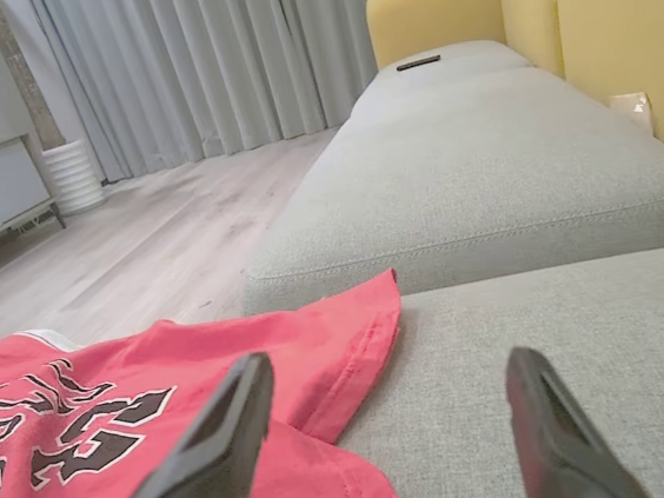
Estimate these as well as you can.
- measured depth of the spot at (73, 386): 16.4in.
- the spot at (239, 483) observed depth: 3.3in.
- shallower of the spot at (509, 79) and the spot at (619, 487): The spot at (619, 487).
- nearer of the spot at (316, 228) and the spot at (310, 21): The spot at (316, 228).
- d(the spot at (310, 21), the spot at (239, 483)): 152.4in.
- the spot at (124, 286) depth value: 76.6in.
- 3D dist the spot at (316, 228) to the spot at (73, 386): 14.2in.
